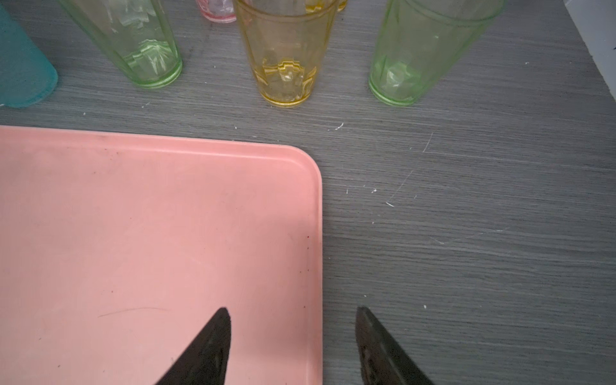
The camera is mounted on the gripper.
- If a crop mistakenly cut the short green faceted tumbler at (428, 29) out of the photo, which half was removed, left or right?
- Right.
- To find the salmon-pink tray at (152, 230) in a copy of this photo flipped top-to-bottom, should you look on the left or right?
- Left.
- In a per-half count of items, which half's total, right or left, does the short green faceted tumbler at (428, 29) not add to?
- Left.
